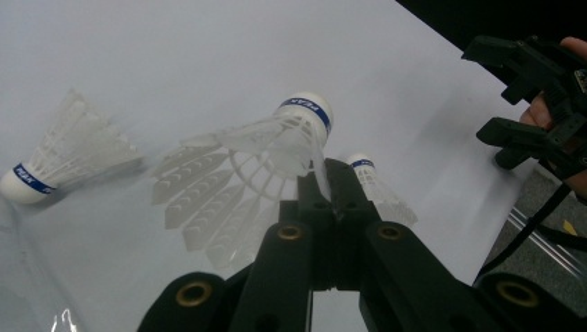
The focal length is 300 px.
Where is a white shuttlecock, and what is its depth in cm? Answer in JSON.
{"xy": [82, 148], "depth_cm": 20.1}
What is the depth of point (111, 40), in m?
0.29
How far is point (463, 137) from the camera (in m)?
0.35
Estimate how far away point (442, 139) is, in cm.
34.5
